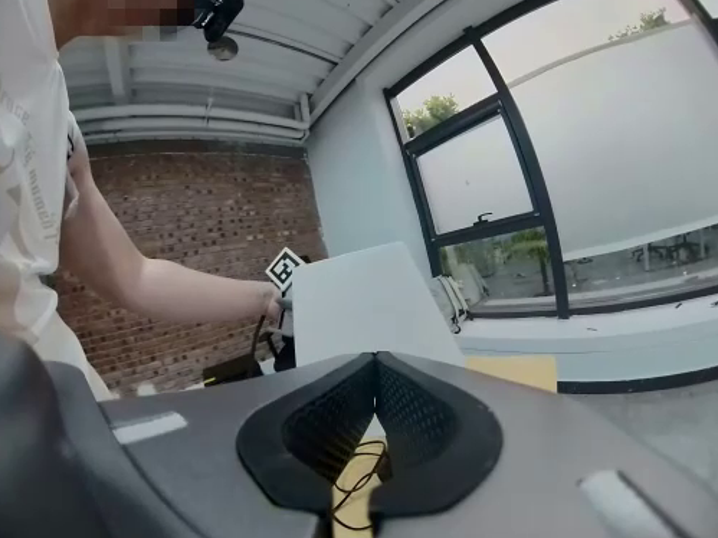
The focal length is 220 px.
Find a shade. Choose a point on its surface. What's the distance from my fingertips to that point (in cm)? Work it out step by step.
Where the fingertips would meet: at (363, 345), depth ≈ 10.7 cm
Shade: at (357, 302), depth ≈ 21.1 cm
Ahead = object depth − fingertip depth = 21.1 − 10.7 = 10.4 cm
Right of the fingertips ≈ -1.2 cm
Down from the fingertips ≈ 0.6 cm
Straight-line distance = √(ahead² + right² + down²) = √(10.4² + (-1.2)² + 0.6²) = 10.5 cm
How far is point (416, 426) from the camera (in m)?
0.075
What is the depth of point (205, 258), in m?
1.582
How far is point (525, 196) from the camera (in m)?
1.252
